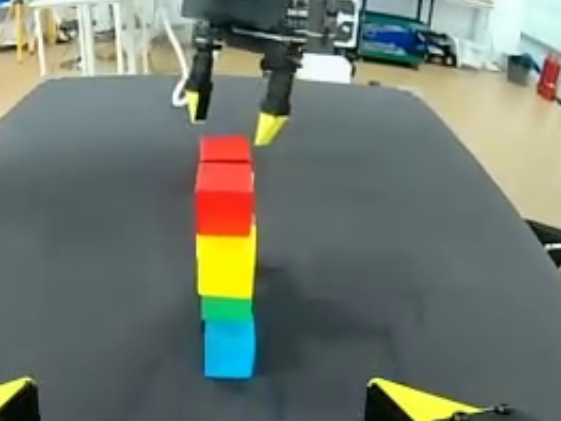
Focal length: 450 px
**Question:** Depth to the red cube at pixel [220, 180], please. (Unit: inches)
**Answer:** Around 9.4 in.

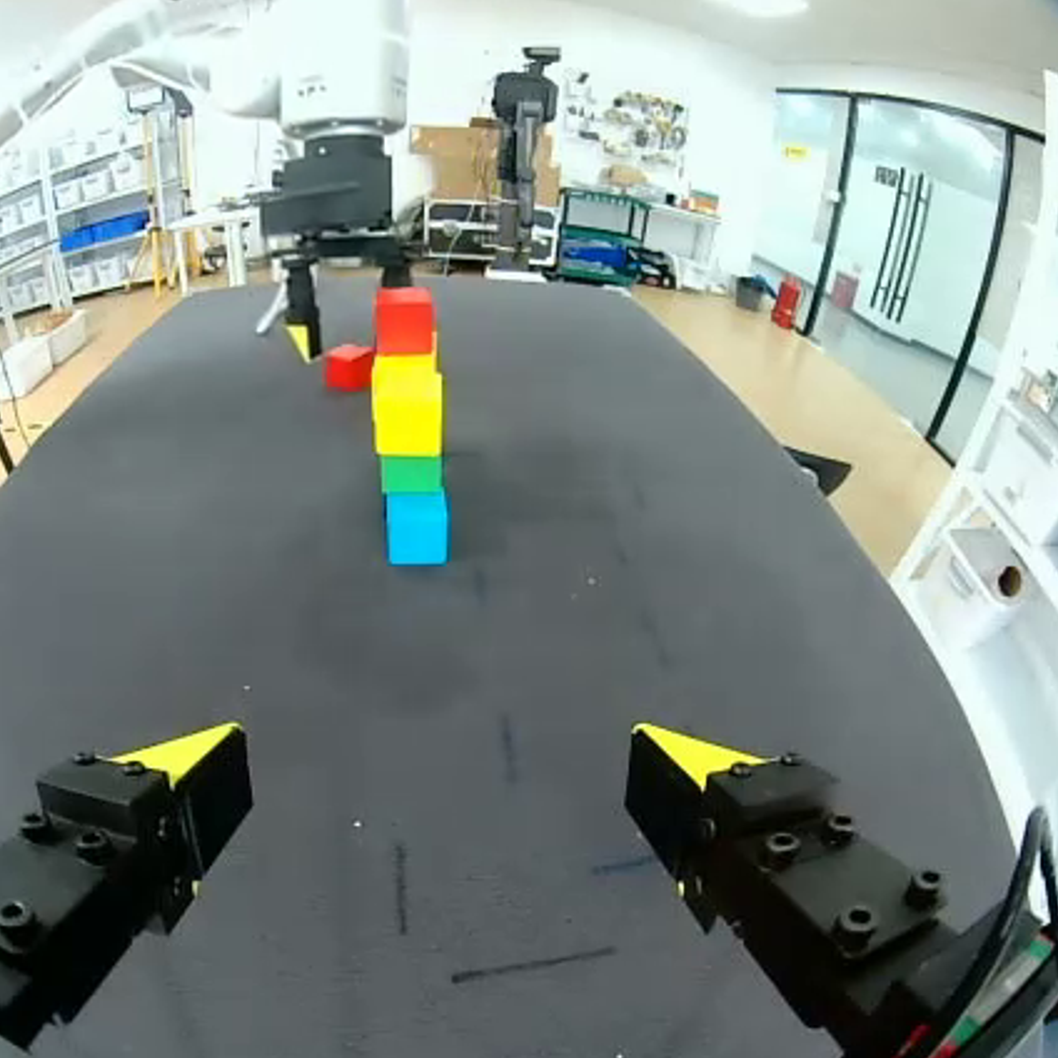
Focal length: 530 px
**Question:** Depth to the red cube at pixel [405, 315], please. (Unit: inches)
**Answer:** Around 9.9 in.

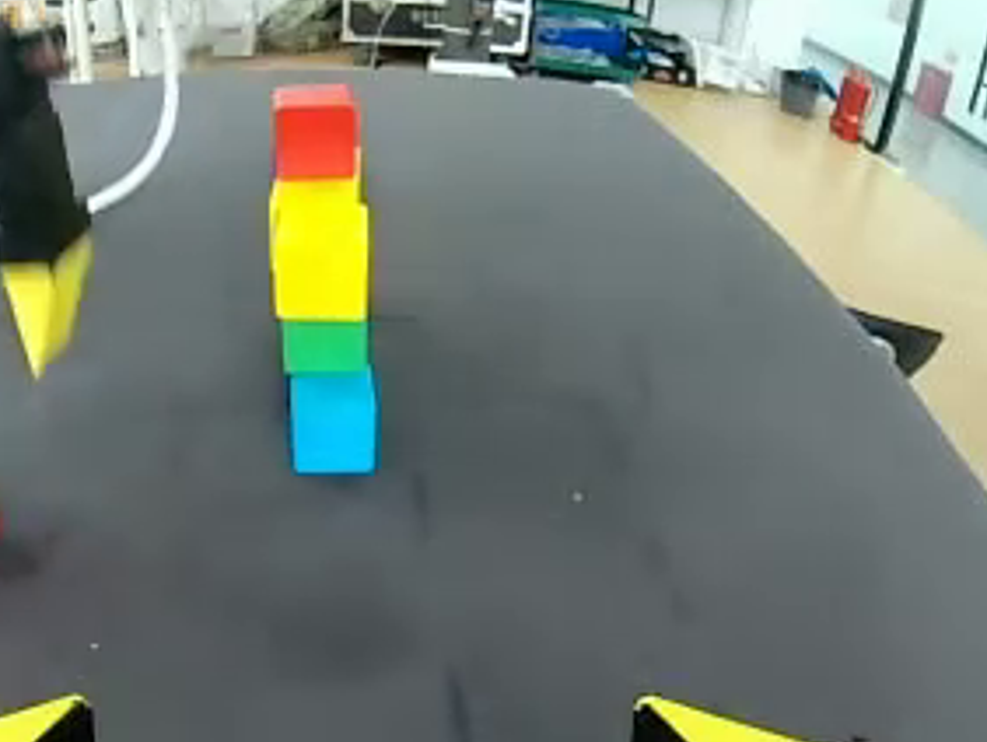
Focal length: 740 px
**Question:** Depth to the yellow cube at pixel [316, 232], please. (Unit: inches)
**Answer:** Around 9.1 in.

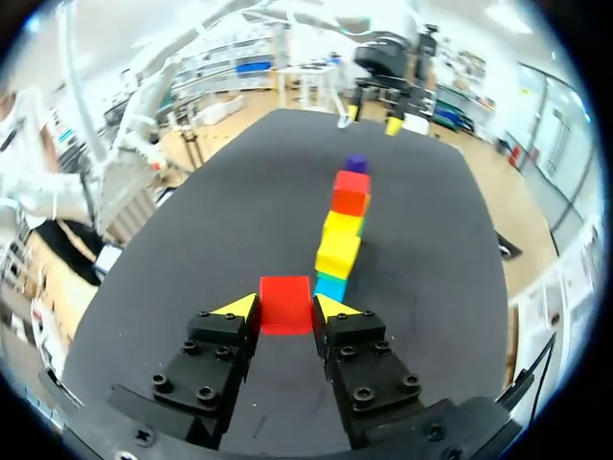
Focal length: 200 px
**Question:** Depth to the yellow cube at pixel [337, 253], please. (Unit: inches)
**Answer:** Around 6.4 in.

